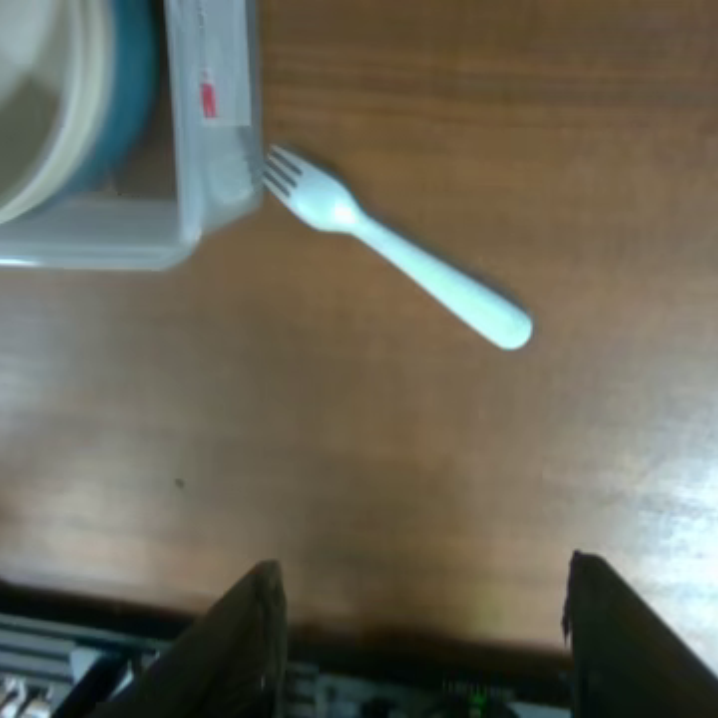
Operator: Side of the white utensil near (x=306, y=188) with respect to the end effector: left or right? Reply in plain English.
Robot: To line up with the white utensil near (x=306, y=188), the gripper must shift left.
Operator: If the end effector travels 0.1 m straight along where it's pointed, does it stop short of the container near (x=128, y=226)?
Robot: Yes
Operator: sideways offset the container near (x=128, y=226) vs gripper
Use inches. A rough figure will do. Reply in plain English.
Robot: Compared with the fingertips, the container near (x=128, y=226) sits off to the side by 5 in to the left.
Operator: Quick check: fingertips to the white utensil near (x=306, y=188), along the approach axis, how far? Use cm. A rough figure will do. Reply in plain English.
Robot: Depth-wise, along the approach, the white utensil near (x=306, y=188) lies in front of the fingers by 26 cm.
